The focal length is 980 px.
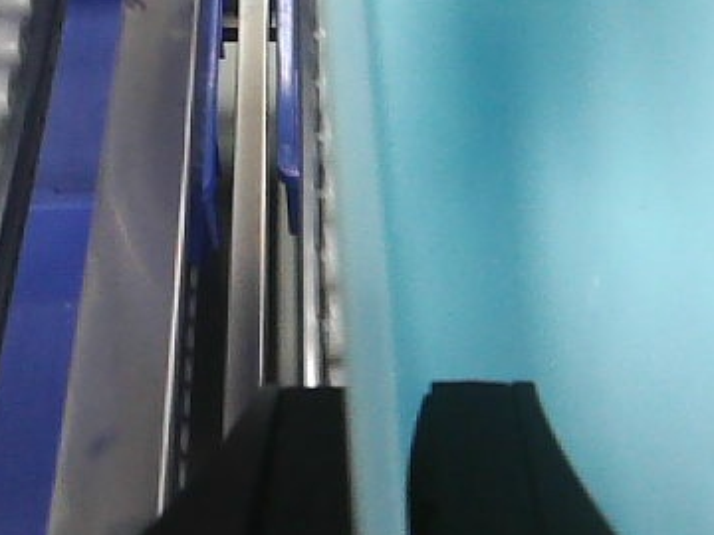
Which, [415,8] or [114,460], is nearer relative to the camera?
[415,8]

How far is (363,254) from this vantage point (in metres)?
0.117

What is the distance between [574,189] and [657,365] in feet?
0.124

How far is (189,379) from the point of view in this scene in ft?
1.184

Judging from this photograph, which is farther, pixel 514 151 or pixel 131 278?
pixel 131 278

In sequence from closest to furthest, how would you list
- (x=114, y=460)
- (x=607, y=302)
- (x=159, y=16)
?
(x=607, y=302)
(x=114, y=460)
(x=159, y=16)

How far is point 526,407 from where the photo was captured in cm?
10.4

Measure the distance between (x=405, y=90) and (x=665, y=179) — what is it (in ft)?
0.190

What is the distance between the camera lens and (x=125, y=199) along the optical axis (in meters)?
0.386

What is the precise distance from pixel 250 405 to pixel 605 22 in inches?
5.04

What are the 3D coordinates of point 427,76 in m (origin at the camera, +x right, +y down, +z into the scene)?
(0.015, -0.041, 0.209)

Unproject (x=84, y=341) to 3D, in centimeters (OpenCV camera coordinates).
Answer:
(-9.7, 2.6, 35.5)

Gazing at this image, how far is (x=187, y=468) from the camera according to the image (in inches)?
13.65

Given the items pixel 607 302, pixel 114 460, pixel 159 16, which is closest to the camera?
pixel 607 302

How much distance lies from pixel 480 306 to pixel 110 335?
193 mm

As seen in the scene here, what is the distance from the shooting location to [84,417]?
33.8cm

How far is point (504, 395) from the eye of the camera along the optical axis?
4.19 inches

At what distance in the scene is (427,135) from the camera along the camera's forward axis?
210mm

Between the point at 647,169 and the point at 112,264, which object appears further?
the point at 112,264

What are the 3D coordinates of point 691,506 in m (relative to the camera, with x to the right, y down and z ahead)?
(0.061, 0.044, 0.186)

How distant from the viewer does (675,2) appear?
0.640ft
